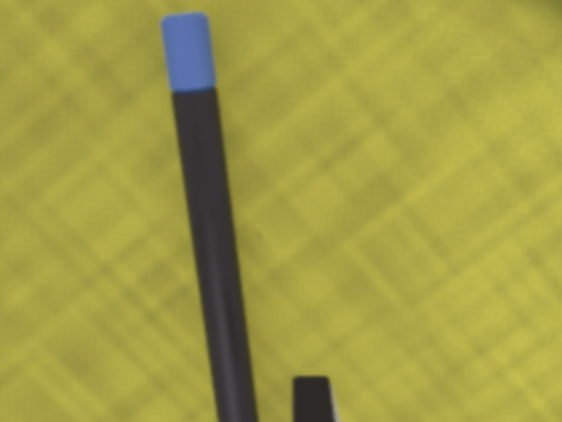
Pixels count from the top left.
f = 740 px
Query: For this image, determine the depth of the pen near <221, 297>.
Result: Around 151 mm
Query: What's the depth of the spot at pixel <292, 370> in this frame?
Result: Around 166 mm
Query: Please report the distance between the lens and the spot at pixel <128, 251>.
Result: Around 157 mm
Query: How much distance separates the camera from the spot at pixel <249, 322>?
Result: Around 162 mm
